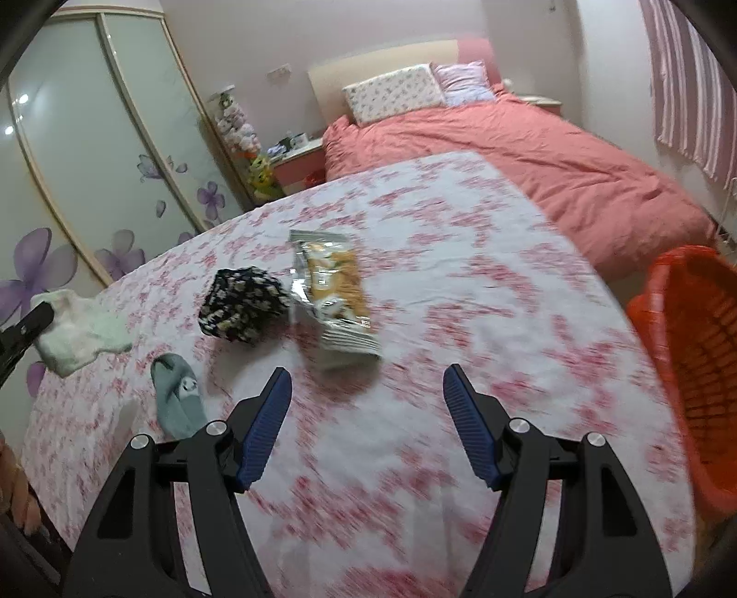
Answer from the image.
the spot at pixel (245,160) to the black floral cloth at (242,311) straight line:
2202 mm
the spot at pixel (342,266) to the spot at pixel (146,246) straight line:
1365 mm
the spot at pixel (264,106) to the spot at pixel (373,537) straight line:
2445 mm
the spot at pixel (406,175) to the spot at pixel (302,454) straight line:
348 mm
